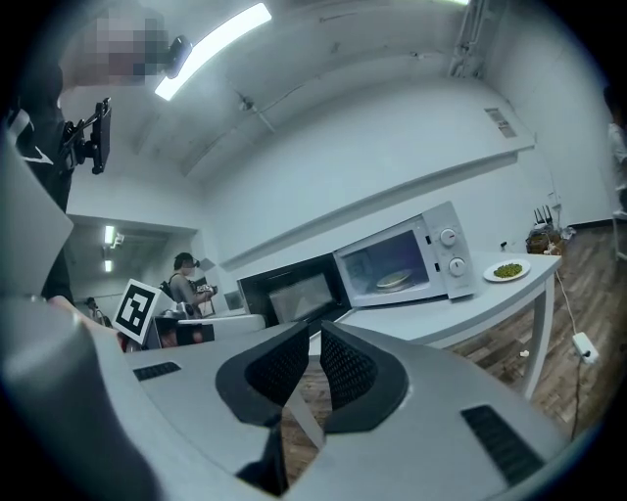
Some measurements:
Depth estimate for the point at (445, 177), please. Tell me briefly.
1.29 meters or so.

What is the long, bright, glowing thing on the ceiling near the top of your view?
A ceiling light

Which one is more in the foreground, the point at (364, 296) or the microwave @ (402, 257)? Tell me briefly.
The point at (364, 296) is nearer.

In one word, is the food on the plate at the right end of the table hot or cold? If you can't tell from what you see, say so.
Unknown

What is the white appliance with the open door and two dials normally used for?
Heating up food

